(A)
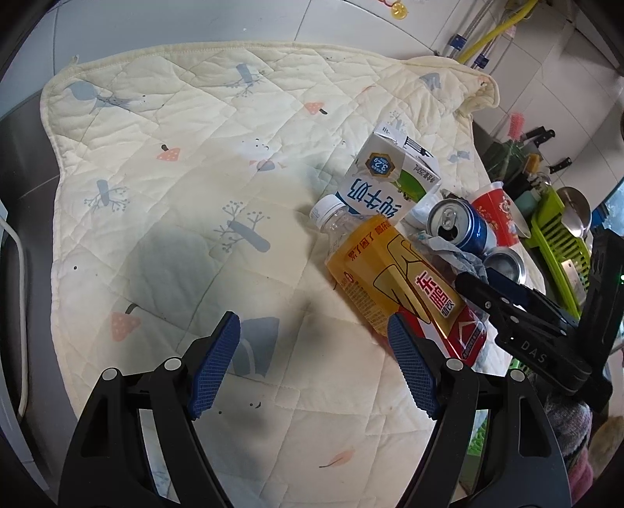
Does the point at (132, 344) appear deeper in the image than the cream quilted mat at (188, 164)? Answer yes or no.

No.

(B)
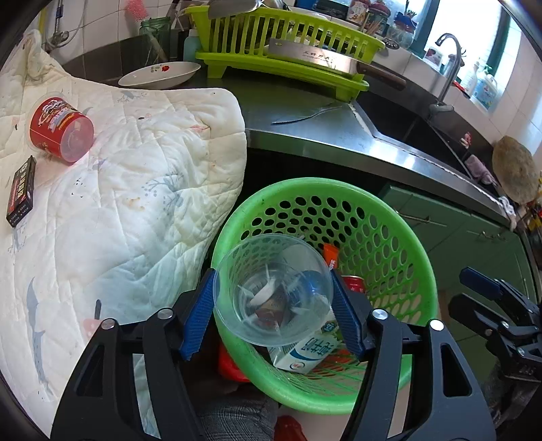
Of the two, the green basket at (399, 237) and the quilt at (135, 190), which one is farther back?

green basket

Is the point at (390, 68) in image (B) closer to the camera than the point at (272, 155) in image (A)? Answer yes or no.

No.

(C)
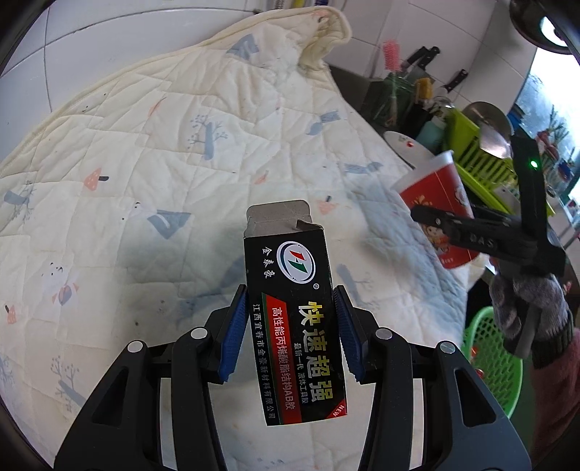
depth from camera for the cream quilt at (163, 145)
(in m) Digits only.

0.221

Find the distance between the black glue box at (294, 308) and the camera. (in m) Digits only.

0.104

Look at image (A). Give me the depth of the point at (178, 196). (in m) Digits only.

0.198

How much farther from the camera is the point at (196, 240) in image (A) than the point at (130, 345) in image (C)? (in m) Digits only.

0.124

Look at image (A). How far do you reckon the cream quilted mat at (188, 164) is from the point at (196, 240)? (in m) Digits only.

0.096

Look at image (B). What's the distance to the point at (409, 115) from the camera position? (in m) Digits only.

0.623

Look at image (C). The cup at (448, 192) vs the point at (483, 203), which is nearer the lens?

cup at (448, 192)

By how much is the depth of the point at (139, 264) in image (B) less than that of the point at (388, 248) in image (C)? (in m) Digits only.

0.126

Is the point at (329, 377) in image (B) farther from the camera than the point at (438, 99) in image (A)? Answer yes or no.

No.

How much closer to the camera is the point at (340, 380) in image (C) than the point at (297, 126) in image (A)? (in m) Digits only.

0.201

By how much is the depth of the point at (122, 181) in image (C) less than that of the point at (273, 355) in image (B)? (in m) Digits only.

0.037

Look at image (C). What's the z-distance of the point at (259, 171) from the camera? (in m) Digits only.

0.293

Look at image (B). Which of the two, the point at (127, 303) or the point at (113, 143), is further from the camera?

point at (113, 143)

